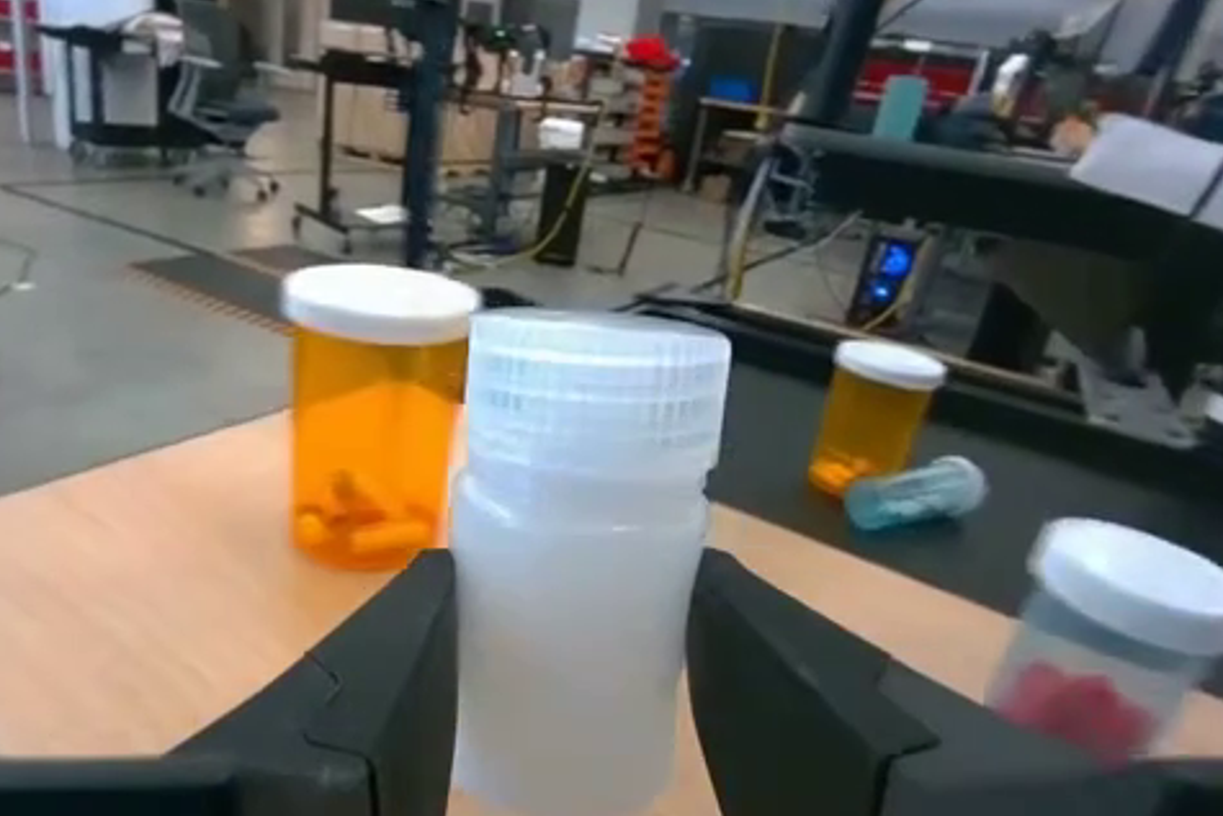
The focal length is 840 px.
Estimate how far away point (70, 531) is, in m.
0.202
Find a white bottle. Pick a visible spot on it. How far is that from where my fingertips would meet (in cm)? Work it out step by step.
Where the fingertips would meet: at (574, 588), depth ≈ 11.0 cm
White bottle: at (583, 577), depth ≈ 9.5 cm
Ahead = object depth − fingertip depth = 9.5 − 11.0 = -1.5 cm
Right of the fingertips ≈ 0.0 cm
Down from the fingertips ≈ -0.4 cm
Straight-line distance = √(ahead² + right² + down²) = √((-1.5)² + 0.0² + (-0.4)²) = 1.6 cm
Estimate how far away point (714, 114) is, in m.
6.240
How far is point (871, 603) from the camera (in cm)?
21.9
